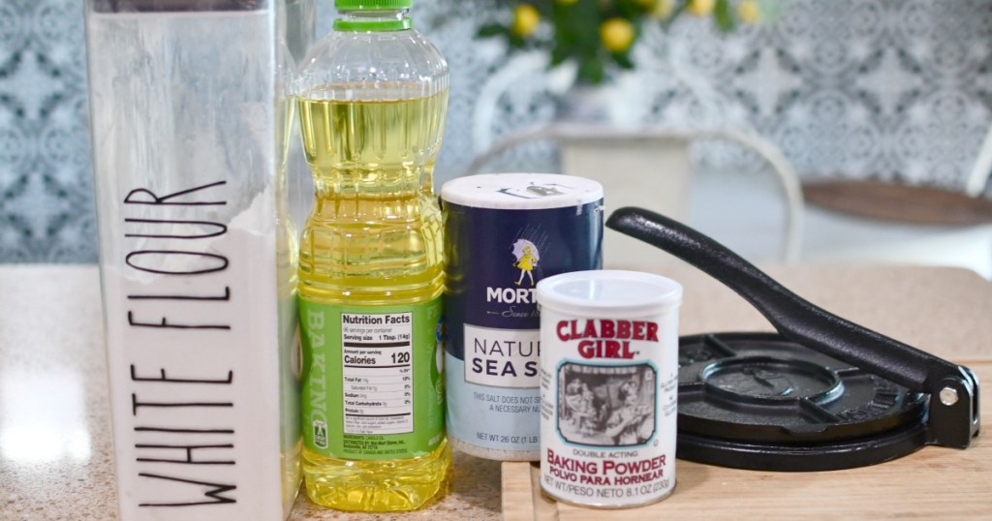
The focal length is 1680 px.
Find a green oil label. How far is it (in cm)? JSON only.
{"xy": [373, 379], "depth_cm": 81.1}
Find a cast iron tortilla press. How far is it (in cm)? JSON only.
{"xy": [802, 377], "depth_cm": 91.6}
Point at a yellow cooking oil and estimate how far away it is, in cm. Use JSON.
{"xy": [374, 303], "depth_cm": 80.3}
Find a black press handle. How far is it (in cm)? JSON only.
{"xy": [821, 326], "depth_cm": 86.0}
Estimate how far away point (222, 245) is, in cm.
75.7
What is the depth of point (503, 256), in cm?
81.3
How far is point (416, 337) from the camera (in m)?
0.82
